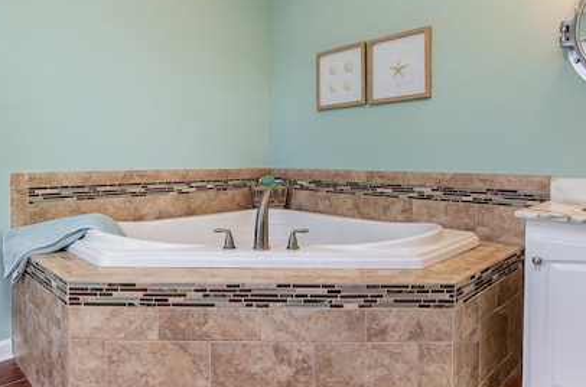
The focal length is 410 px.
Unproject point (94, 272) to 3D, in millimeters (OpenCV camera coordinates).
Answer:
(-721, 282, 1489)

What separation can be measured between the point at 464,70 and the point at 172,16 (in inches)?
70.2

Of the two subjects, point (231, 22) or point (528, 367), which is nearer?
point (528, 367)

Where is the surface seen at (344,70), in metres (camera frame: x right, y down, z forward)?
(0.34, -0.82, 2.67)

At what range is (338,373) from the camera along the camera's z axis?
4.63 feet

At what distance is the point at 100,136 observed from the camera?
2286mm

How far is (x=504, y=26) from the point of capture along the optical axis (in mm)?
2010

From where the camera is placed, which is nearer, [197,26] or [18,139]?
[18,139]

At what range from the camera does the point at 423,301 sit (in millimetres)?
1400

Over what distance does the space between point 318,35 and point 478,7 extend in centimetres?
108

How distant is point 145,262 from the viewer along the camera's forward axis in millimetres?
1543

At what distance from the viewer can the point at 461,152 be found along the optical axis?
222cm

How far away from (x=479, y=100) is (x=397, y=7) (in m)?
0.76

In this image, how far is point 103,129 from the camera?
2.29 metres

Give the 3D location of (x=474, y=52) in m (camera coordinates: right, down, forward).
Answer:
(0.94, -0.74, 2.12)

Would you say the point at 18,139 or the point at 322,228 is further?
the point at 322,228

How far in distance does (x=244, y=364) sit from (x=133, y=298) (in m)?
0.44

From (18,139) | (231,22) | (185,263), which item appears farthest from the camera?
(231,22)

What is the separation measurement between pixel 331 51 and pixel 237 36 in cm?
72

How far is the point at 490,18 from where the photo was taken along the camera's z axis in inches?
80.9

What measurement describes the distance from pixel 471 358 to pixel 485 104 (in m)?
1.26

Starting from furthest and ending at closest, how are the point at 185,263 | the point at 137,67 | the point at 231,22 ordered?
1. the point at 231,22
2. the point at 137,67
3. the point at 185,263

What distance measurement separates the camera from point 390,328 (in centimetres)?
140
